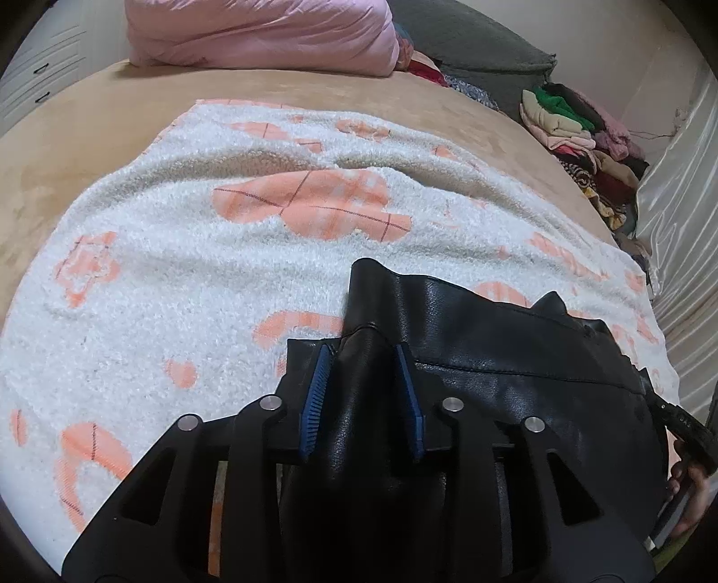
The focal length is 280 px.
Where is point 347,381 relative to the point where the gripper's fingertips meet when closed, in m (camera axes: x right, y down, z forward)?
(-0.004, 0.002, -0.028)

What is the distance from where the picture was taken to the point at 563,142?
101.7 cm

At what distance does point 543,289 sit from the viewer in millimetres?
246

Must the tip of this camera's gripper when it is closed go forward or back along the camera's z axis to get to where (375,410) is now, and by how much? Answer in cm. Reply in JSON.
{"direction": "back", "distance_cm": 3.3}

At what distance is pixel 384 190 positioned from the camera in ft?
0.739

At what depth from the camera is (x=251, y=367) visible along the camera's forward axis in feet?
0.402

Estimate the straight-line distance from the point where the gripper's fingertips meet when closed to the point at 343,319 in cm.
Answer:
3.0

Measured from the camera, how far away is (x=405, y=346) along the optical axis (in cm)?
11.2

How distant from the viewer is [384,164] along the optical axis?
0.246 metres

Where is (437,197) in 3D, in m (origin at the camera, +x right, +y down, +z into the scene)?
(0.078, -0.088, 0.256)

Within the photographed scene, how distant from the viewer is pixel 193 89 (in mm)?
325

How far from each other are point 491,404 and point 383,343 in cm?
7.5

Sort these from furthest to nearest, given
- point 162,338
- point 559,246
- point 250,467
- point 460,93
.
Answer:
point 460,93, point 559,246, point 162,338, point 250,467

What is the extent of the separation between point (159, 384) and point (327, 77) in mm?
684

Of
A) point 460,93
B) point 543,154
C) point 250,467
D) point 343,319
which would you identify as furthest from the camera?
point 460,93

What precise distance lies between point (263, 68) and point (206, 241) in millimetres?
603

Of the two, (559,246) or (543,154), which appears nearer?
(559,246)

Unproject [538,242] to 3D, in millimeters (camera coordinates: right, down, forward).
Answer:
(229, -56, 295)

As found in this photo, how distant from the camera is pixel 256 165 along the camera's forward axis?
19.1 centimetres

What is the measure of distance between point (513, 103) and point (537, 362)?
187.9cm

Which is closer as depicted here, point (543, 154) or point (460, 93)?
point (543, 154)

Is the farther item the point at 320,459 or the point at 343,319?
the point at 343,319

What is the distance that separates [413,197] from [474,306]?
0.120 metres

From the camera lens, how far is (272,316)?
0.467ft

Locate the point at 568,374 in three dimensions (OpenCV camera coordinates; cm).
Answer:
(15.5, 6.5, 15.3)

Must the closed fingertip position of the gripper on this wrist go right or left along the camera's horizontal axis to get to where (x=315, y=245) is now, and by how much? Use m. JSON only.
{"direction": "left", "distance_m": 0.028}

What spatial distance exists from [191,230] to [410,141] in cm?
27.3
